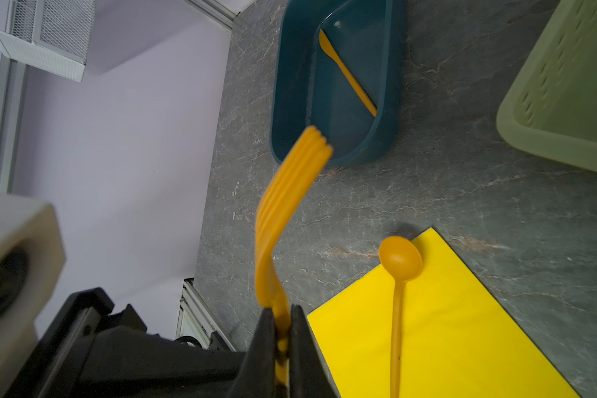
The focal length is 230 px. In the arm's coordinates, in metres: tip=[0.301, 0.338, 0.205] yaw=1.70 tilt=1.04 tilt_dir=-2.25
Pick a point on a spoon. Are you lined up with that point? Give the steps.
Spoon: at (401, 258)
Spot straight below the gripper: (429, 272)
Offset right in the image ≈ -0.018 m
Offset up in the image ≈ 0.012 m
Image right, in the arm's axes = (cos(yaw), sin(yaw)) = (cos(1.70), sin(1.70)) = (-0.129, 0.992)
Image up, in the arm's axes = (-sin(yaw), cos(yaw)) = (-0.992, -0.129)
Move = offset right × image right + offset up × image up = -0.018 × (-0.129, 0.992) + 0.012 × (-0.992, -0.129) = (-0.010, -0.019) m
New position = tip + move = (0.301, 0.338) + (-0.010, -0.019) = (0.291, 0.319) m
Distance to move = √((-0.010)² + (-0.019)²) = 0.021 m
Lined up (within 0.02 m)? 0.021 ≥ 0.02, so no
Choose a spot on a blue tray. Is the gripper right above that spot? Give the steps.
Blue tray: at (290, 84)
Spot straight below the gripper: (429, 272)
Offset right in the image ≈ -0.140 m
Offset up in the image ≈ 0.244 m
Image right, in the arm's axes = (cos(yaw), sin(yaw)) = (cos(1.70), sin(1.70)) = (-0.129, 0.992)
Image up, in the arm's axes = (-sin(yaw), cos(yaw)) = (-0.992, -0.129)
Move = offset right × image right + offset up × image up = -0.140 × (-0.129, 0.992) + 0.244 × (-0.992, -0.129) = (-0.224, -0.170) m
New position = tip + move = (0.301, 0.338) + (-0.224, -0.170) = (0.077, 0.168) m
Distance to move = √((-0.224)² + (-0.170)²) = 0.281 m
Lined up (within 0.02 m)? 0.281 ≥ 0.02, so no
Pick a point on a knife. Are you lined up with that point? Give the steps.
Knife: at (346, 75)
Spot straight below the gripper: (429, 272)
Offset right in the image ≈ -0.067 m
Offset up in the image ≈ 0.235 m
Image right, in the arm's axes = (cos(yaw), sin(yaw)) = (cos(1.70), sin(1.70)) = (-0.129, 0.992)
Image up, in the arm's axes = (-sin(yaw), cos(yaw)) = (-0.992, -0.129)
Move = offset right × image right + offset up × image up = -0.067 × (-0.129, 0.992) + 0.235 × (-0.992, -0.129) = (-0.224, -0.097) m
New position = tip + move = (0.301, 0.338) + (-0.224, -0.097) = (0.077, 0.241) m
Distance to move = √((-0.224)² + (-0.097)²) = 0.244 m
Lined up (within 0.02 m)? 0.244 ≥ 0.02, so no
